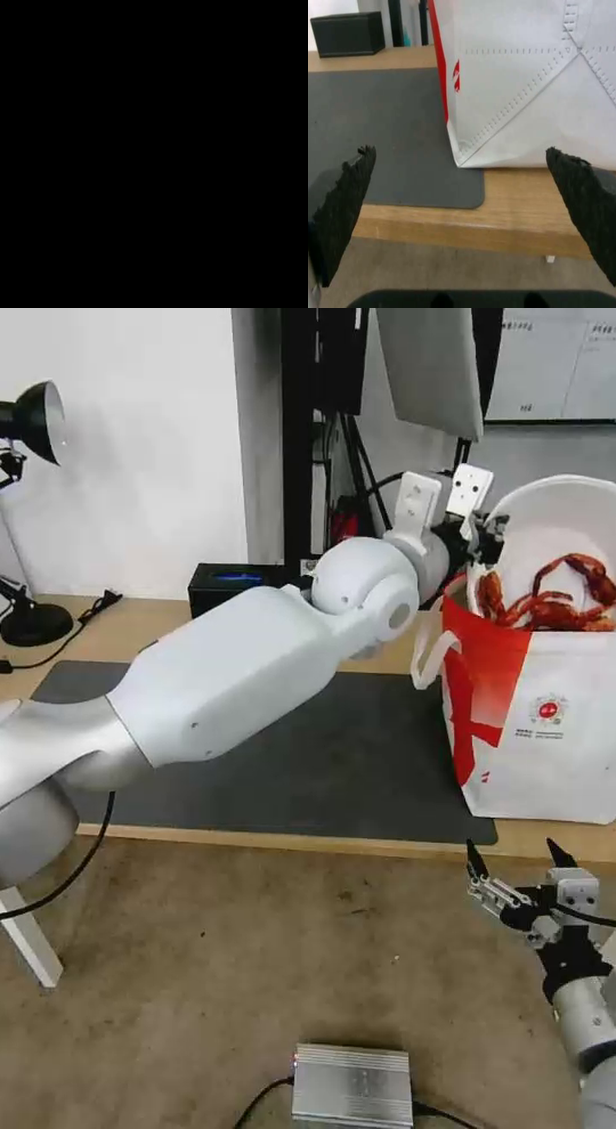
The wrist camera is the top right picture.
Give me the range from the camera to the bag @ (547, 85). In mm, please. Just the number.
211
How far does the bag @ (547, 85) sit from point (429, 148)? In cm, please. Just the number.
17.0
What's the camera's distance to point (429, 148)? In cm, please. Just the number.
30.9
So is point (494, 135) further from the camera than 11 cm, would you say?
Yep
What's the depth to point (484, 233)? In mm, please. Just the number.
216
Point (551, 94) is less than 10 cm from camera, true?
Nope
